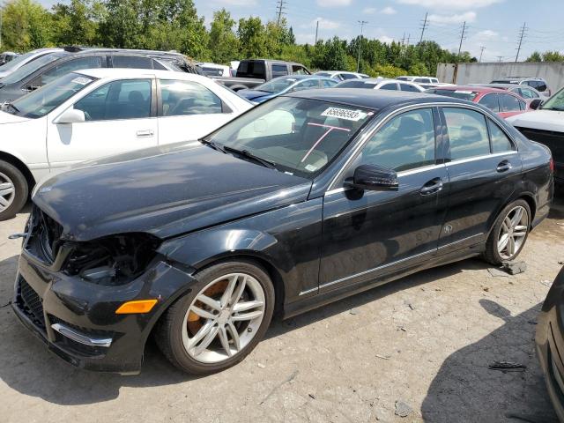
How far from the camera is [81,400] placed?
8.57ft

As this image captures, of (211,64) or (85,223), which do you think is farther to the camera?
(211,64)

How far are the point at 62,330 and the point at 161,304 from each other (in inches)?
21.9

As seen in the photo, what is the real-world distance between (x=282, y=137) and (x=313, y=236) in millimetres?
1087

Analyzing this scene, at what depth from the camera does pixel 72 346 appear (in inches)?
99.9

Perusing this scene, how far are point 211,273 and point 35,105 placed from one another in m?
4.15

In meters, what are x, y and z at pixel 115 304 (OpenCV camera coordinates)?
(-0.86, 0.48, 2.42)

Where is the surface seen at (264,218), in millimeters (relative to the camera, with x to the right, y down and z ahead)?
(-104, 46, 2857)

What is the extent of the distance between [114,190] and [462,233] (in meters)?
2.89

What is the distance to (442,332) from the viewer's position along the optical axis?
356 centimetres

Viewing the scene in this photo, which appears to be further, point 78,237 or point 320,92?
point 320,92

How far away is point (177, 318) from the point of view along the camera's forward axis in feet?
8.47

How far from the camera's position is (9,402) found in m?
2.55

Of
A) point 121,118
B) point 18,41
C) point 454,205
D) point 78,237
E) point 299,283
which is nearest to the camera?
point 78,237

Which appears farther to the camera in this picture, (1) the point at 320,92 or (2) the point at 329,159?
(1) the point at 320,92

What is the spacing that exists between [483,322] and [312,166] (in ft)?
6.20

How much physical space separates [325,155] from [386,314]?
1.39 metres

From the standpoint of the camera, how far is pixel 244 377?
2.89m

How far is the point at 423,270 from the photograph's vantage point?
458cm

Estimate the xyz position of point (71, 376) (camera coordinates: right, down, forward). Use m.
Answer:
(-1.25, 0.98, 2.79)

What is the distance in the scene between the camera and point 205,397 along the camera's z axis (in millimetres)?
2686

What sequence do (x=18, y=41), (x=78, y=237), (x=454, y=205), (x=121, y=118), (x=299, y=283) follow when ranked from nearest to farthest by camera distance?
(x=78, y=237), (x=299, y=283), (x=454, y=205), (x=121, y=118), (x=18, y=41)

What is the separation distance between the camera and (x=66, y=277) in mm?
2551
